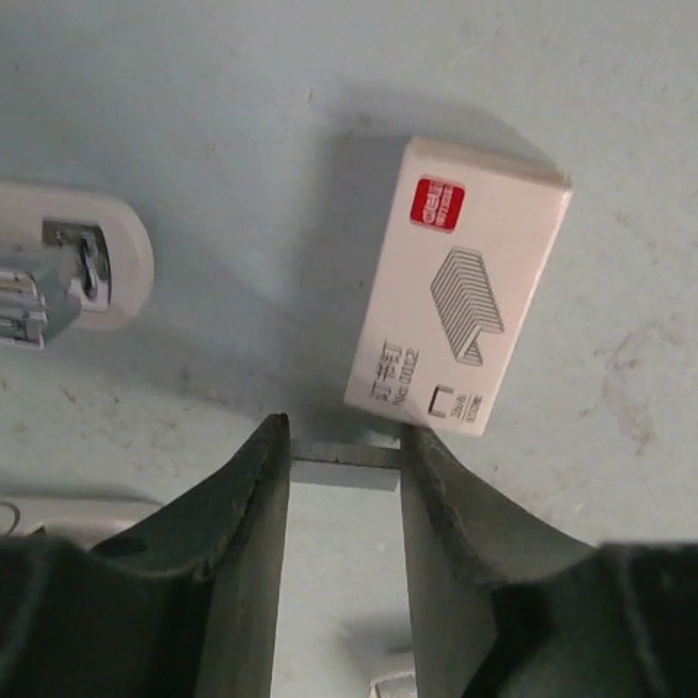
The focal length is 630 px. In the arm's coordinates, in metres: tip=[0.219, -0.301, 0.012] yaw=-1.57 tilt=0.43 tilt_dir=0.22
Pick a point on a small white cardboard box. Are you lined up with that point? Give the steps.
Small white cardboard box: pixel (477, 210)
Spot straight below the gripper: (347, 415)
Error right in the picture ≈ 0.026 m
Error up in the picture ≈ 0.056 m
Picture right, in the arm's axes = (cos(yaw), sin(yaw)) = (cos(-1.57), sin(-1.57)) = (0.001, -1.000)
Picture up, in the arm's axes = (-sin(yaw), cos(yaw)) = (1.000, 0.001)
Move = error right × picture right + error up × picture up = 0.026 × (0.001, -1.000) + 0.056 × (1.000, 0.001) = (0.056, -0.026) m
Goal = tip + move = (0.219, -0.301) + (0.056, -0.026) = (0.275, -0.327) m
Distance to move = √(0.056² + (-0.026)²) = 0.062 m
Lined up (within 0.02 m)? 0.062 ≥ 0.02, so no
